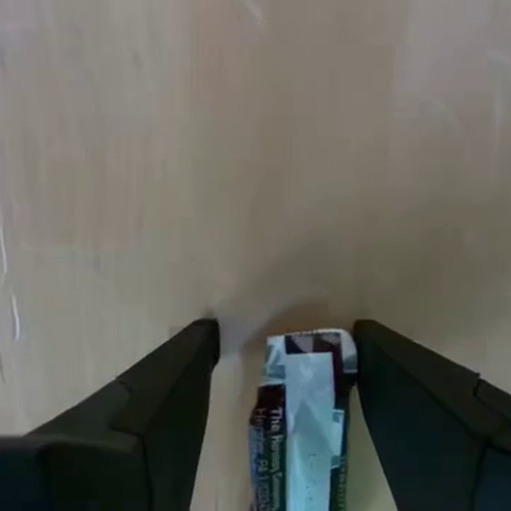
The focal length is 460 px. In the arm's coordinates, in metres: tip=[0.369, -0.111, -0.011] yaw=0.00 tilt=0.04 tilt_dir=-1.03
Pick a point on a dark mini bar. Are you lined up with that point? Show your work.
Dark mini bar: pixel (304, 413)
Spot straight below the gripper: (283, 340)
Error right in the image ≈ 0.002 m
Error up in the image ≈ -0.005 m
Image right, in the arm's axes = (cos(yaw), sin(yaw)) = (cos(0.00), sin(0.00)) = (1.000, 0.000)
Image up, in the arm's axes = (-sin(yaw), cos(yaw)) = (0.000, 1.000)
Move = error right · image right + error up · image up = 0.002 · (1.000, 0.000) + (-0.005) · (0.000, 1.000) = (0.002, -0.005) m
Target = tip + move = (0.369, -0.111) + (0.002, -0.005) = (0.371, -0.116) m
Distance to move = √(0.002² + (-0.005)²) = 0.005 m
Lined up (within 0.02 m)? 0.005 < 0.02, so yes
